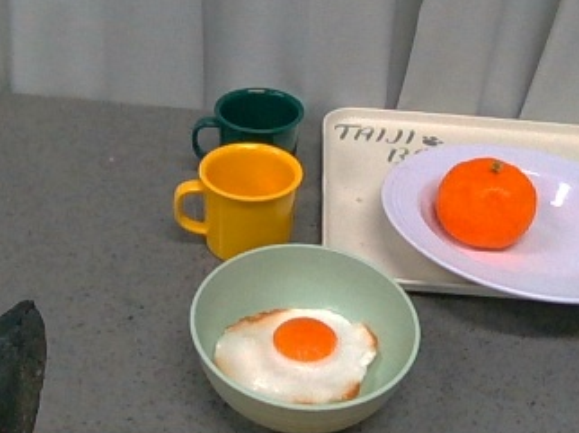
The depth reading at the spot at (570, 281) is 54 cm.
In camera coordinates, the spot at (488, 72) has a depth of 72 cm.
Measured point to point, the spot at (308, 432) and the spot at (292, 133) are 28 cm apart.
